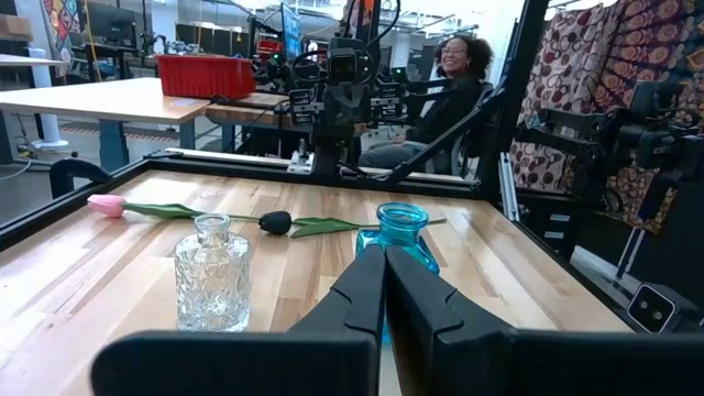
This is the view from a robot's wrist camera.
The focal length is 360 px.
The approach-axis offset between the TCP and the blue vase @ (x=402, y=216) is 18.8 centimetres.
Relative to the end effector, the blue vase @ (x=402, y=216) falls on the right.
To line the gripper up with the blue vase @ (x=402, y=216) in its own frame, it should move 3.0 centimetres to the right and 6.2 centimetres down.
